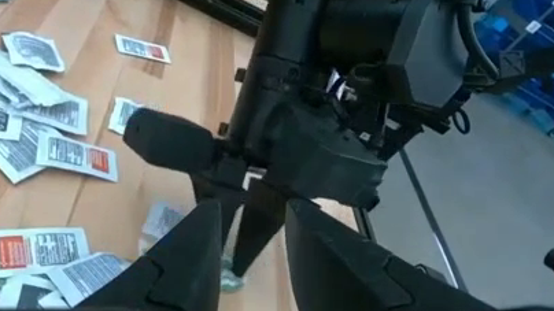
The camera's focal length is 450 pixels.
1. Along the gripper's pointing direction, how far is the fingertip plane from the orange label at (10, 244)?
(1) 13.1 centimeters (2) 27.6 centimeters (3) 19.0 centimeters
1
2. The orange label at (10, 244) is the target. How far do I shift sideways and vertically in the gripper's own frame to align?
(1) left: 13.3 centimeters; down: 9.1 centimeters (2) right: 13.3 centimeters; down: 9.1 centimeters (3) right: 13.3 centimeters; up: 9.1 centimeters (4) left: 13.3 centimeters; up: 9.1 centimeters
1
